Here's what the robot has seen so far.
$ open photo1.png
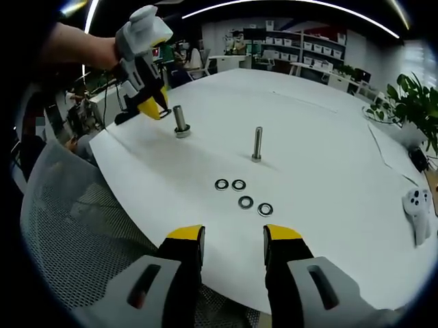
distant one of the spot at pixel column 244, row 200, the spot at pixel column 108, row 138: spot at pixel column 108, row 138
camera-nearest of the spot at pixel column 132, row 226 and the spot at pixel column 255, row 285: spot at pixel column 255, row 285
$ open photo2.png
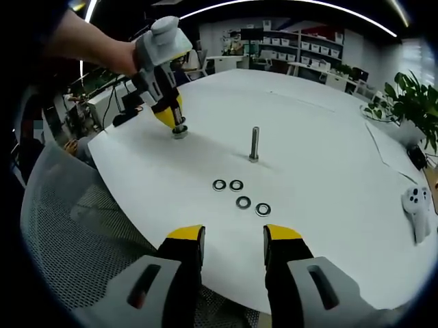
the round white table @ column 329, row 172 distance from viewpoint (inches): 8.2
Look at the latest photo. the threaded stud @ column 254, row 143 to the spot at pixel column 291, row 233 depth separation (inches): 4.9
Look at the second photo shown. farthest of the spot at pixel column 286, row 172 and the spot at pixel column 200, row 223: spot at pixel column 286, row 172
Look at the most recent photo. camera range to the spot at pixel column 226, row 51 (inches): 137.6
